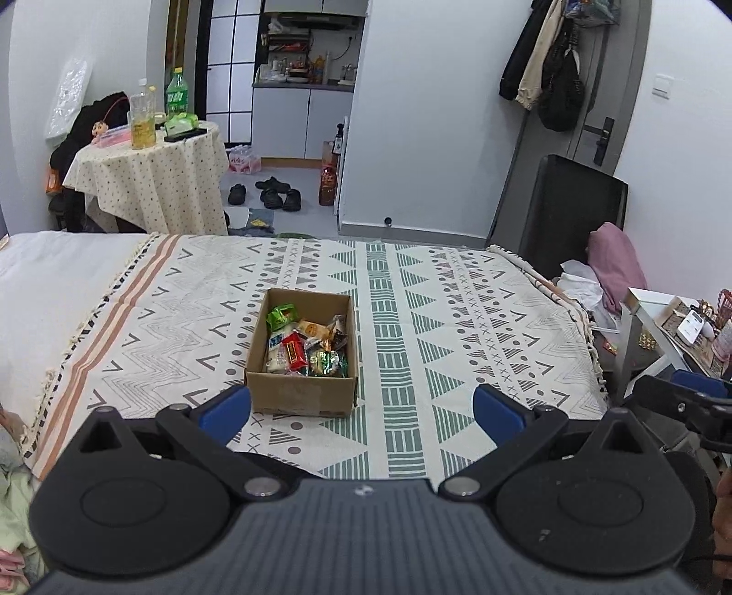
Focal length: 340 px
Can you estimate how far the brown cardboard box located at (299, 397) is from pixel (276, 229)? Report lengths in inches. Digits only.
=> 63.1
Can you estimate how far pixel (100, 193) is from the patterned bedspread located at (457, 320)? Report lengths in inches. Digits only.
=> 42.3
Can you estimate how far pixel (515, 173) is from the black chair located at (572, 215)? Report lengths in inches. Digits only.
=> 36.8
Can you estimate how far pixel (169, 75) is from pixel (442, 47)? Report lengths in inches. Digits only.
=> 104.5
